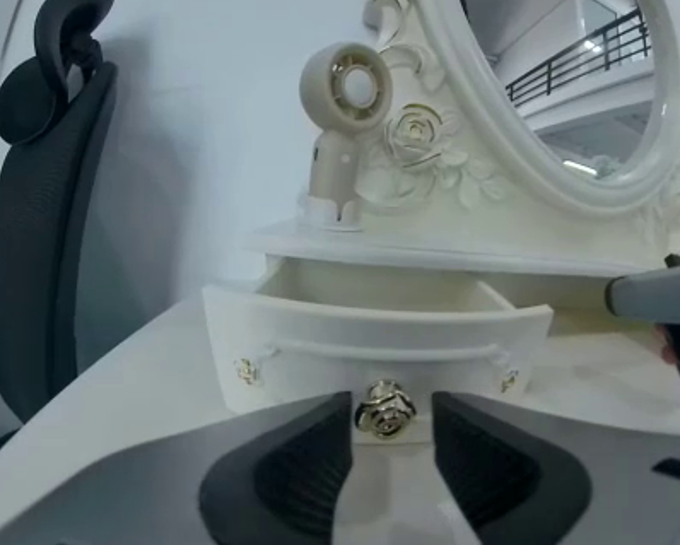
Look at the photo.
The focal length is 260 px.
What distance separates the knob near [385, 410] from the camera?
Roughly 0.103 m.

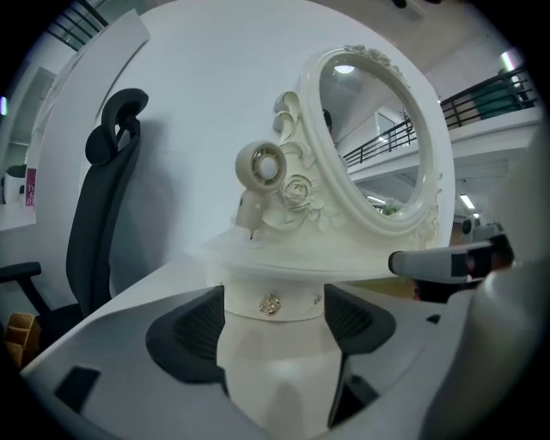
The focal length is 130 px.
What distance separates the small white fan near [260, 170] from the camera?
Roughly 0.165 m.

